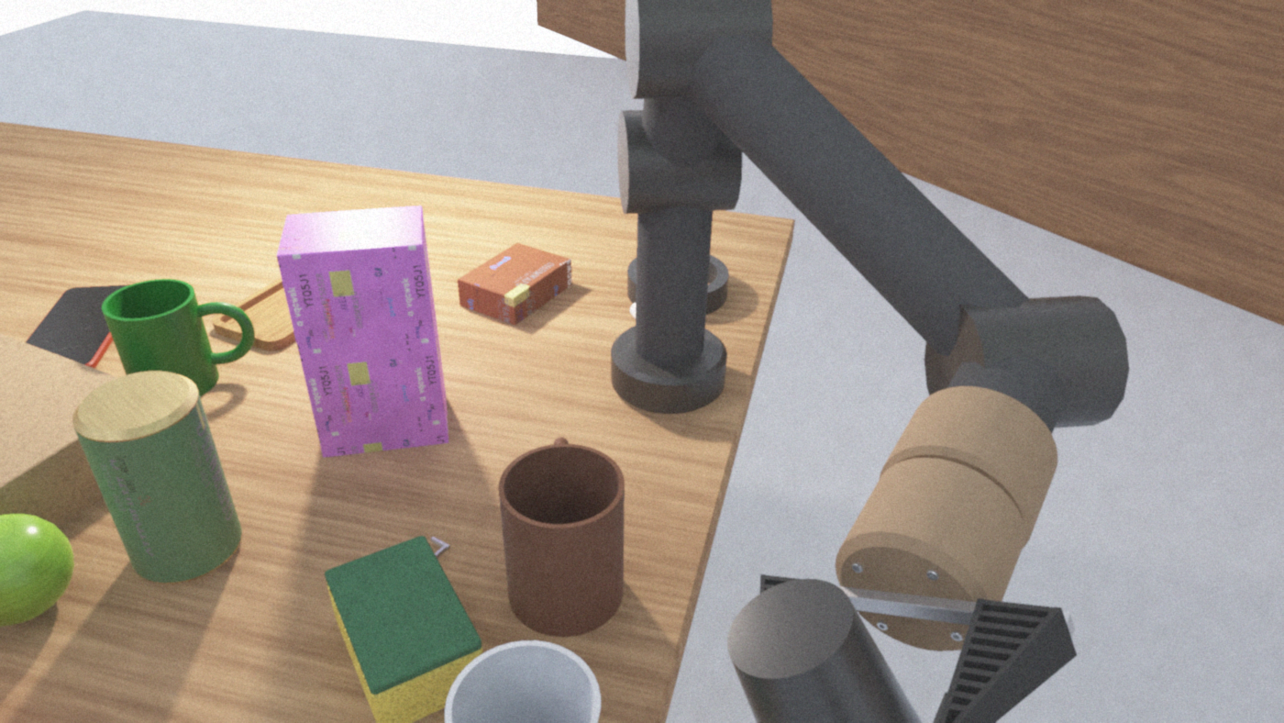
[request] Range to the mug near (563, 558)?
[reply] 501mm
[request] Is it the can near (160, 474) or the box near (366, 328) that's farther from the camera?
[reply] The box
[request] Tell me how far into the scene the sponge near (403, 628) sits, measured from the camera.
[reply] 490mm
